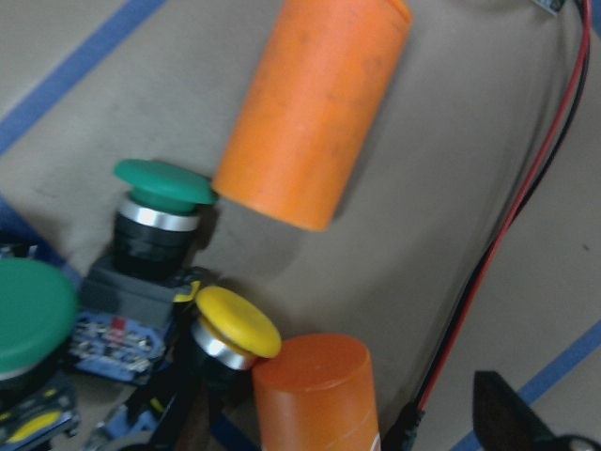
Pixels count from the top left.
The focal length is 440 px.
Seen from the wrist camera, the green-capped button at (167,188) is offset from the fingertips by 5.9 cm to the left.
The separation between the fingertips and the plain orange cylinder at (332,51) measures 11.5 cm.
